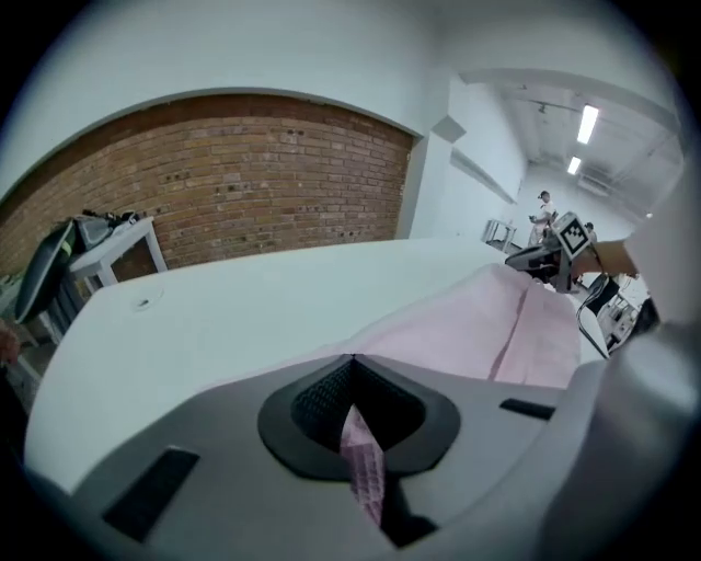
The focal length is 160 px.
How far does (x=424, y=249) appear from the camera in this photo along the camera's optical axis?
0.386 meters

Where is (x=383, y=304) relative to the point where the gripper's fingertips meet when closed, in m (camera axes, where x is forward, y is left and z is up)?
(0.086, -0.033, 0.020)

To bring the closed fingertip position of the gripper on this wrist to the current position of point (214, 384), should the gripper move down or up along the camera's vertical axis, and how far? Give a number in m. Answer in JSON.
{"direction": "down", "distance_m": 0.036}

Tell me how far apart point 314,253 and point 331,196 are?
1.088 m

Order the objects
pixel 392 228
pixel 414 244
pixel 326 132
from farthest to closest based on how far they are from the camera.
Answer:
pixel 392 228 → pixel 326 132 → pixel 414 244

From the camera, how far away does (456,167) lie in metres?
1.745

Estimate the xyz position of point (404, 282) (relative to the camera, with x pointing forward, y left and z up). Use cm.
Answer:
(24.4, -8.3, -0.8)

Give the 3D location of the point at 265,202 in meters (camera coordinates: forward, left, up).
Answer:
(0.994, 0.571, 0.505)

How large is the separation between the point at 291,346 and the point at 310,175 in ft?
4.022

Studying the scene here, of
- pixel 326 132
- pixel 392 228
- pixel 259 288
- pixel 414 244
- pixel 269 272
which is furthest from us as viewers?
pixel 392 228

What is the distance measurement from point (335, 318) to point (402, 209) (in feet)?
5.678

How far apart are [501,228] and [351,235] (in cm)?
512.9

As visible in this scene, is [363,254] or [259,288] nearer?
[259,288]

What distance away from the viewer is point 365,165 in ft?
3.978

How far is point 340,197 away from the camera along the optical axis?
1.259 meters

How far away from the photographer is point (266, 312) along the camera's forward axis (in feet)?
0.553

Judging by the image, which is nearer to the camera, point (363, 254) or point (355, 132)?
point (363, 254)

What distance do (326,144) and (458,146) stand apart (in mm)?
1641

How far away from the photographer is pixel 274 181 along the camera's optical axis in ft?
3.126

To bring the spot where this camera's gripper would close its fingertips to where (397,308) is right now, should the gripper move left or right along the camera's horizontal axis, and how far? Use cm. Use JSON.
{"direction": "right", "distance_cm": 4.8}

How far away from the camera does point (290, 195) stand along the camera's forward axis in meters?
1.060

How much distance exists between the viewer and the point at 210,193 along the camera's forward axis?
2.548 feet

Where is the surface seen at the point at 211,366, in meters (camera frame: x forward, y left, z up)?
(0.110, 0.122, -0.080)

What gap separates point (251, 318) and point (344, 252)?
8.03 inches

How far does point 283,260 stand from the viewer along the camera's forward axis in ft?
0.887

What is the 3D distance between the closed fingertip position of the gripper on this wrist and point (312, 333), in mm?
59

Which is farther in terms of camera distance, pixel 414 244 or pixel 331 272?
pixel 414 244
